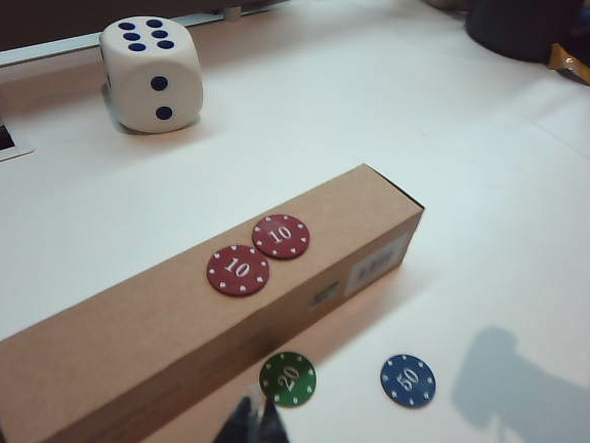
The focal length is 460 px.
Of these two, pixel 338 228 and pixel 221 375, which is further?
pixel 338 228

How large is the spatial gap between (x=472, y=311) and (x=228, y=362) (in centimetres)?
20.1

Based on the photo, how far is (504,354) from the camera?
1.138ft

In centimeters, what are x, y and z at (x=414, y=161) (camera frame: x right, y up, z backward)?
(12.5, 6.3, -48.8)

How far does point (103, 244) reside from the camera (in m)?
0.374

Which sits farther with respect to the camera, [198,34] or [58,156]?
[198,34]

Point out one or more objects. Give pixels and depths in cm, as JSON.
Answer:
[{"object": "die", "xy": [151, 73], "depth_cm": 42.3}]

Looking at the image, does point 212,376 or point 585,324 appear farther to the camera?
point 585,324

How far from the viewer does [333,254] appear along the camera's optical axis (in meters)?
0.306

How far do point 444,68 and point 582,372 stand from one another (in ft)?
1.403

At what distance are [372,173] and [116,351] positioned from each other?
0.223 m

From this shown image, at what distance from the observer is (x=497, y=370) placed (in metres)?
0.337

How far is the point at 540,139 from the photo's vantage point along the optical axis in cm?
54.1

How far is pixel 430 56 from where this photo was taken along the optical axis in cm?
64.5

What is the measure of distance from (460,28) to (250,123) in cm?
41.7

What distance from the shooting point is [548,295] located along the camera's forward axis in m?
0.389

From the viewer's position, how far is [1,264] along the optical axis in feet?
1.154

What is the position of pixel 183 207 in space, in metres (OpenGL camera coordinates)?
(-0.098, 0.012, -0.410)
